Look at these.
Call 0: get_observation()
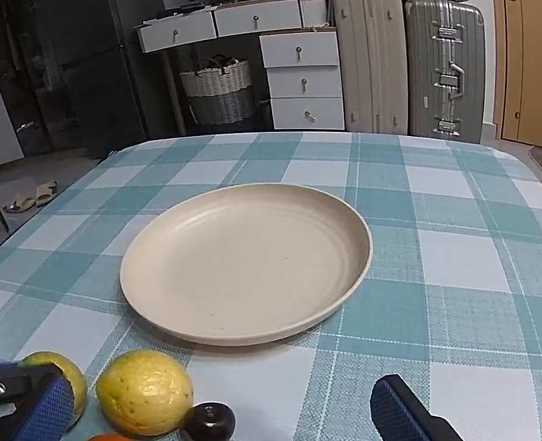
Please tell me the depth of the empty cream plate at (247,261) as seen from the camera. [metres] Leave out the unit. 0.292
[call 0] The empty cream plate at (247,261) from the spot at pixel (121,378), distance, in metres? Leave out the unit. 0.153
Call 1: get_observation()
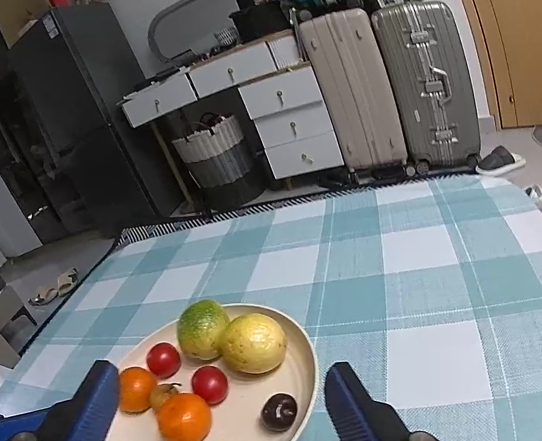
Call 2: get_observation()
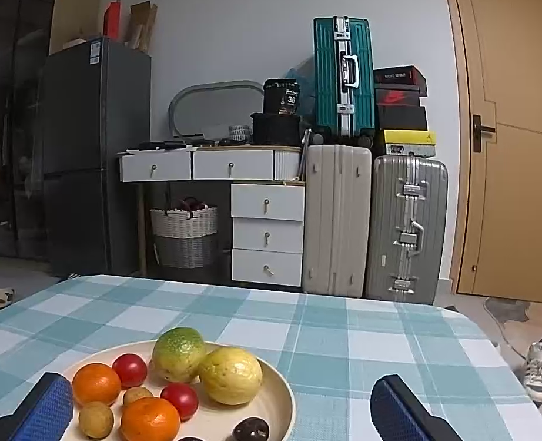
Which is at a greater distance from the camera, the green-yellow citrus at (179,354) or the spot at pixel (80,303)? spot at pixel (80,303)
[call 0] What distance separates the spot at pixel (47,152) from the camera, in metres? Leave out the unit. 2.349
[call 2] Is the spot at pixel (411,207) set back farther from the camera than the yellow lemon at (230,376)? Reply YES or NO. YES
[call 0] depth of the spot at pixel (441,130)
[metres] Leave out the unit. 1.464
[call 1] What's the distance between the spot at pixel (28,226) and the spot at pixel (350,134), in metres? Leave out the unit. 2.524
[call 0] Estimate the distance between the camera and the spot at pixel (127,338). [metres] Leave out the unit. 0.236
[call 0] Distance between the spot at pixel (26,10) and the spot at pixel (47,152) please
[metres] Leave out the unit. 1.130
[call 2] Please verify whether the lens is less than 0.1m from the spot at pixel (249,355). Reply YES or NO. NO
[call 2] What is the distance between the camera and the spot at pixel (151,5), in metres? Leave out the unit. 2.124
